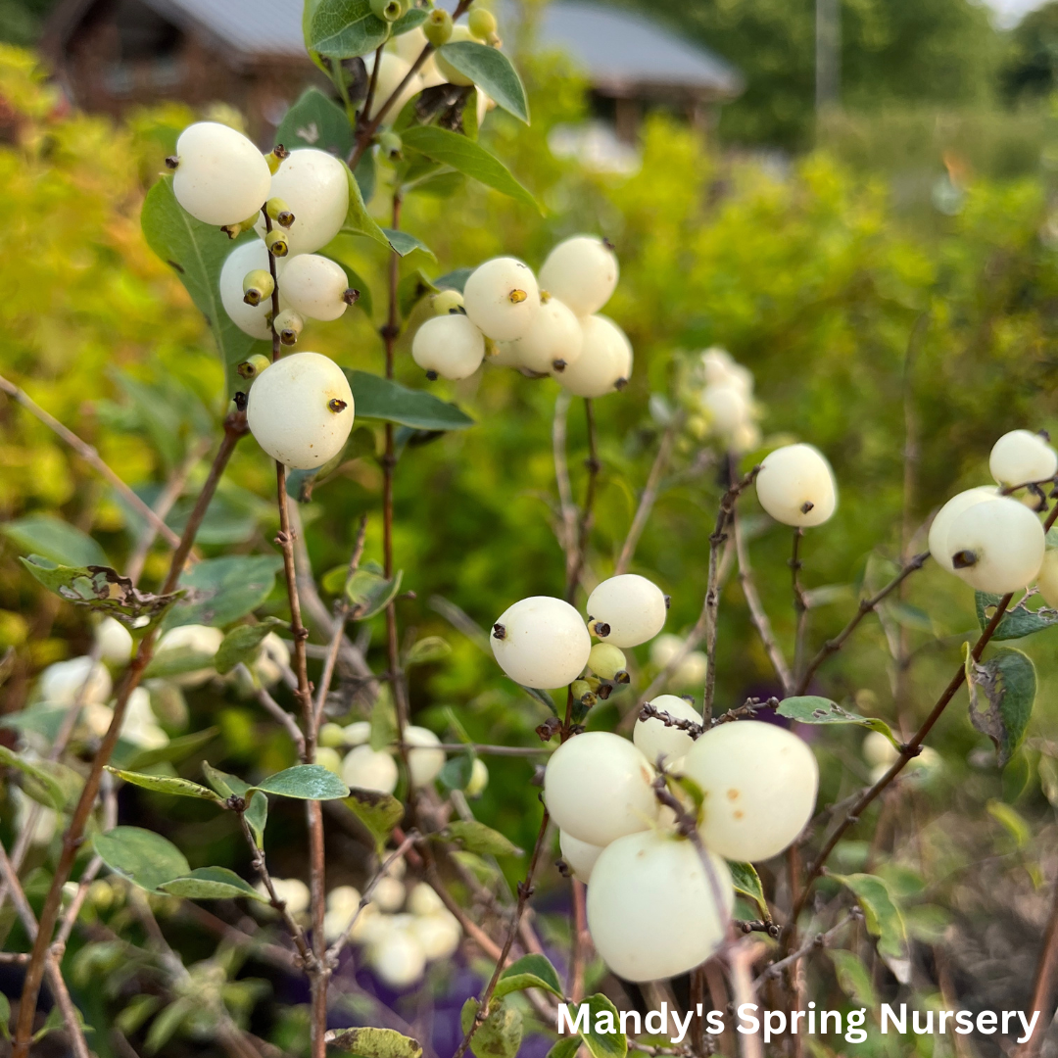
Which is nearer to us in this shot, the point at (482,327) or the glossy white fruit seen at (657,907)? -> The glossy white fruit seen at (657,907)
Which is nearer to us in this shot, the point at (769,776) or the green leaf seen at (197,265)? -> The point at (769,776)
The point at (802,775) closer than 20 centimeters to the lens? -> Yes
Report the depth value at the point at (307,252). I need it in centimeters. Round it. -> 13 centimeters
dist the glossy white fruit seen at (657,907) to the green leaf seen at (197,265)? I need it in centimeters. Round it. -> 9 centimeters
